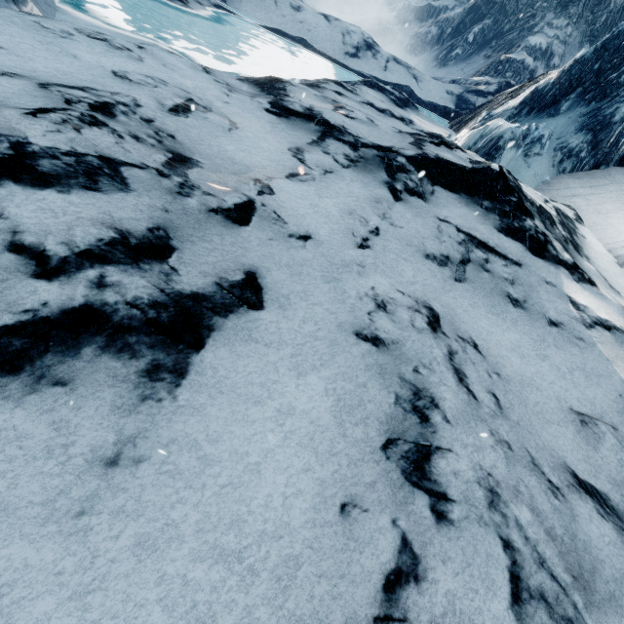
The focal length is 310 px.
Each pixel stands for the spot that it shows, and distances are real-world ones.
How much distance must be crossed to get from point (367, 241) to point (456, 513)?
402cm

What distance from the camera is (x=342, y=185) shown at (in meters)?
6.62

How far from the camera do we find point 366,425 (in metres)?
2.96

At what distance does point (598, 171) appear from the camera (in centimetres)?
1560

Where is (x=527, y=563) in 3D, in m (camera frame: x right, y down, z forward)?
(1.68, 1.96, 2.43)

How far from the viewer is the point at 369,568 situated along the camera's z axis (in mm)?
2146

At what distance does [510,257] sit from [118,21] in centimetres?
1575

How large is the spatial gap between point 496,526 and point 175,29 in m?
20.8

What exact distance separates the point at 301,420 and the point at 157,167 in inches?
143

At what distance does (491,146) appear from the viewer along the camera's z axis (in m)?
15.5

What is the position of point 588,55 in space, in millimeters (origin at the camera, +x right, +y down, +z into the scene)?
(14424, -13407, 16281)

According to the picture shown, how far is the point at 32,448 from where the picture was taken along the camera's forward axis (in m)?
1.95

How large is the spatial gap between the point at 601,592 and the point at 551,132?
20.3 metres

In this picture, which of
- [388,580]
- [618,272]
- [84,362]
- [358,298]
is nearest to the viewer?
[388,580]

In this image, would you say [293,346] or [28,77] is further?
[28,77]

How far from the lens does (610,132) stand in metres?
15.1

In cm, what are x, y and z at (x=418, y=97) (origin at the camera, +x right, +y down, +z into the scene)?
(996, -1996, 2909)

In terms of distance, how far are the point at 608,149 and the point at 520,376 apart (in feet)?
60.5

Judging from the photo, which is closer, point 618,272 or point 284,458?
point 284,458

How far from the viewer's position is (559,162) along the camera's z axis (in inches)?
616

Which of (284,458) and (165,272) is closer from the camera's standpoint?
(284,458)

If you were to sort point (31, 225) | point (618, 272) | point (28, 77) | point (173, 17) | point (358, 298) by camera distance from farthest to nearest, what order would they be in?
point (173, 17)
point (618, 272)
point (28, 77)
point (358, 298)
point (31, 225)

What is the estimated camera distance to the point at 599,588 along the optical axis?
2.46 meters
